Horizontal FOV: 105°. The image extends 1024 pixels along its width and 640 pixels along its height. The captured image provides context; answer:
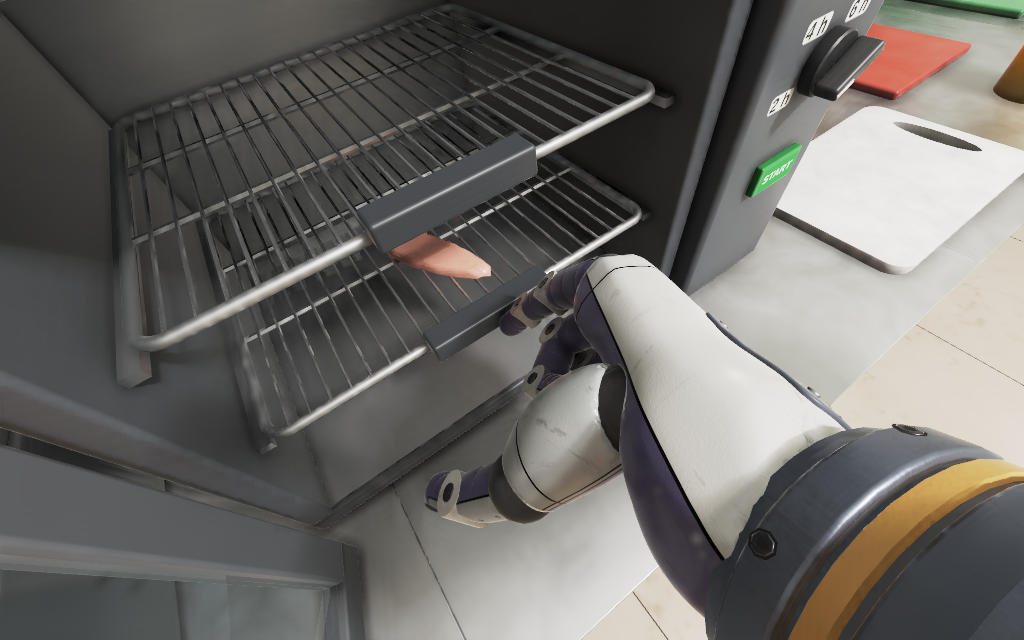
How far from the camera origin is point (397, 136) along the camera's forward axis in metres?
0.382

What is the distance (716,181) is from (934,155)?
0.359m

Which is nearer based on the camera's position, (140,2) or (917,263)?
(140,2)

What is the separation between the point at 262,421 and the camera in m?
0.211

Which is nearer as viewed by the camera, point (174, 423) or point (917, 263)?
point (174, 423)

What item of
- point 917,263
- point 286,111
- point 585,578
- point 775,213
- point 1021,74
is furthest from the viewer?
point 1021,74

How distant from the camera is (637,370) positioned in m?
0.092

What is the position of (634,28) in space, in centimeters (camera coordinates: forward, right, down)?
(21.8, 6.8, -16.2)

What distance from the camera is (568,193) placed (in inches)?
14.20

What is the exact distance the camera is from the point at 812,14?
0.183 m

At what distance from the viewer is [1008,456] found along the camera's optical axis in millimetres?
988

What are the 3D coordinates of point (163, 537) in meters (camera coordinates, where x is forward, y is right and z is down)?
(0.126, -0.112, 0.070)

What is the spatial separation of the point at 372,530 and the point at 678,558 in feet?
0.827

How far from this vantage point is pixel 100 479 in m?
0.113

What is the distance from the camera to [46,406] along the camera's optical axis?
11.6 cm

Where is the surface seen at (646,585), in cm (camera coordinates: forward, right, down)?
(91.8, 31.4, 62.1)

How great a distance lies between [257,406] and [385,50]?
322mm

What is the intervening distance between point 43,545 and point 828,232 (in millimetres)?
503

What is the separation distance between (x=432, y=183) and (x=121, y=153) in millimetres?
228

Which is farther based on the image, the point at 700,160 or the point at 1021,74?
the point at 1021,74

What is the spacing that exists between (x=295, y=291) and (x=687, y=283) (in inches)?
13.97

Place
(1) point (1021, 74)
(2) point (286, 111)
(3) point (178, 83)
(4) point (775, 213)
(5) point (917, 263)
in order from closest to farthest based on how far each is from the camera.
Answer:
1. (2) point (286, 111)
2. (3) point (178, 83)
3. (5) point (917, 263)
4. (4) point (775, 213)
5. (1) point (1021, 74)

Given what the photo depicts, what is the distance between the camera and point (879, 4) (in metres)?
0.212
